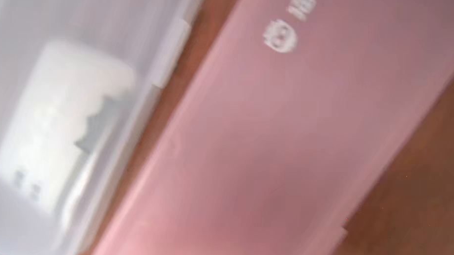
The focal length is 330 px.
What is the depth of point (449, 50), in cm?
12.5
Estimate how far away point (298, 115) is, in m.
0.135
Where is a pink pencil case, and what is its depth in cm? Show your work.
Position in the image: (277, 167)
Edge pixels: (183, 98), (353, 213)
Size in the image = √((353 − 183)² + (213 − 98)²) = 205 px
Real size ≈ 8.4 cm
Depth = focal length × real size ÷ size in the image = 330 × 8.4 ÷ 205 = 13.5 cm
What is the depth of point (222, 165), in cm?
14.1
